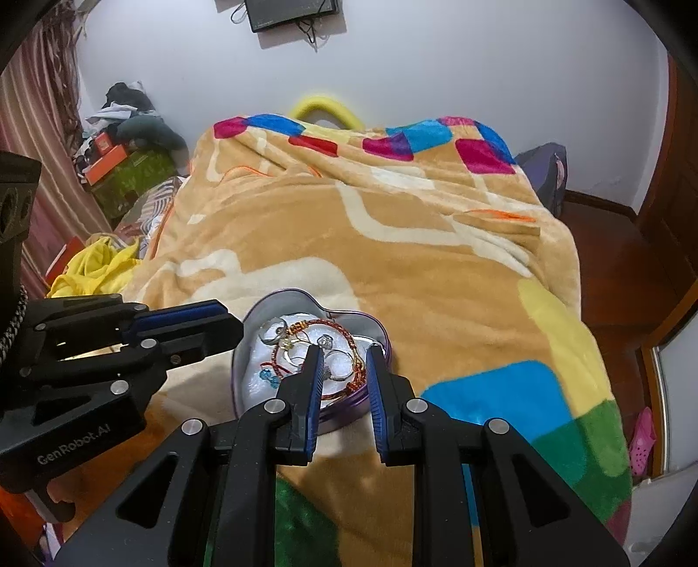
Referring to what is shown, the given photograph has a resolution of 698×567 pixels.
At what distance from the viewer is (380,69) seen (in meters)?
0.890

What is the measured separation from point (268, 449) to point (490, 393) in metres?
0.139

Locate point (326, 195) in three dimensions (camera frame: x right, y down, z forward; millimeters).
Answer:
(-15, -99, 273)

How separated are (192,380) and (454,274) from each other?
0.744 feet

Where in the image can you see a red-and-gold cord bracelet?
(336, 325)

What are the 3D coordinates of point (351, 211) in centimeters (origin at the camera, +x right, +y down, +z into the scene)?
(1.1, -7.5, 25.6)

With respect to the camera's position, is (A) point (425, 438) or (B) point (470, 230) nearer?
(A) point (425, 438)

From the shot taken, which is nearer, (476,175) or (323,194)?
(323,194)

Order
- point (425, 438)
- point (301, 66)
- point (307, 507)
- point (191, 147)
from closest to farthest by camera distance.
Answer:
point (425, 438)
point (307, 507)
point (301, 66)
point (191, 147)

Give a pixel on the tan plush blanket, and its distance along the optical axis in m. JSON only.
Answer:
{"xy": [415, 262], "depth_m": 0.219}

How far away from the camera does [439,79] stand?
866 mm

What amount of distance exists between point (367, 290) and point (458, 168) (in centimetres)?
39.6

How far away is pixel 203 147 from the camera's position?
0.535m

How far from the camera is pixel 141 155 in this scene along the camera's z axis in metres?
1.119

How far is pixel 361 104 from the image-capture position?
3.438ft

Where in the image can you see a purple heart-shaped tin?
(244, 340)

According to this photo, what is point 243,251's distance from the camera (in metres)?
0.249

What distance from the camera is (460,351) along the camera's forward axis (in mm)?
162

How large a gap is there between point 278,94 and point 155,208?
31.39 inches

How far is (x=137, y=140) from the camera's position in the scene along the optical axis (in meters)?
1.037
